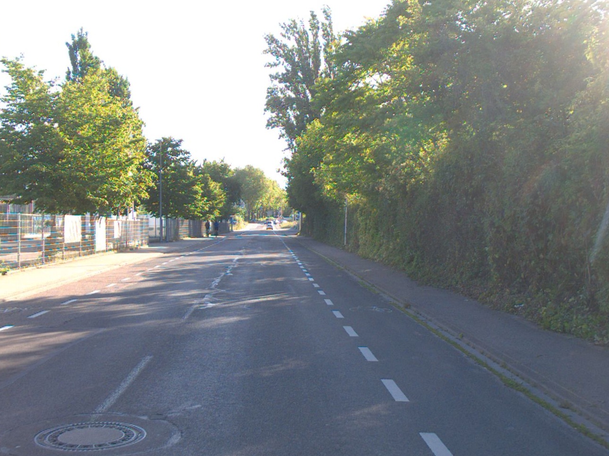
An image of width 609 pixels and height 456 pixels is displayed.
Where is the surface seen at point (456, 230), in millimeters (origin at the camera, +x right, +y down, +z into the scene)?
(3683, 59, 18589)

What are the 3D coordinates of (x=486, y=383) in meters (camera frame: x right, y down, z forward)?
(1.74, 1.42, 7.32)

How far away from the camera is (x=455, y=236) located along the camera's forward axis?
18736 mm

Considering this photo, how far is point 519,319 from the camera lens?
1147cm

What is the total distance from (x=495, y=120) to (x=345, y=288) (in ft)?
15.4

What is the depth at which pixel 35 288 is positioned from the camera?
1754 centimetres

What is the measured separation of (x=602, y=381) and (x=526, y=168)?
6.86 meters

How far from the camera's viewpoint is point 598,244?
9989mm

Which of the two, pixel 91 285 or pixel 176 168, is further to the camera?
pixel 176 168

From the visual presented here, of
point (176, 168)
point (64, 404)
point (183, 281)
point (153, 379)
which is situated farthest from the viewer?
point (176, 168)

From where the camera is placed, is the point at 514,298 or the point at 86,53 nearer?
the point at 514,298

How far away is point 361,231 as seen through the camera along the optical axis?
3620 centimetres

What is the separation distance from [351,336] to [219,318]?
8.33ft

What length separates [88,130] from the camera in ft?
99.3

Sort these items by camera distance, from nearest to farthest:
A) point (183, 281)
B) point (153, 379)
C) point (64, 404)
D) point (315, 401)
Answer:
point (64, 404) < point (315, 401) < point (153, 379) < point (183, 281)

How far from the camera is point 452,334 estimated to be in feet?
34.7

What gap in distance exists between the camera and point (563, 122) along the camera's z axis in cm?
1359

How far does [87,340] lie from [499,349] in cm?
511

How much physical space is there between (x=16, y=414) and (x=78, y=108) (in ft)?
76.0

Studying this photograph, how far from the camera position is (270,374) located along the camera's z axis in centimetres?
750

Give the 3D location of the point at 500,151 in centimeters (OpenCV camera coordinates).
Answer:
(398, -148, 1557)

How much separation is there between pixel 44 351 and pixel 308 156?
47134mm
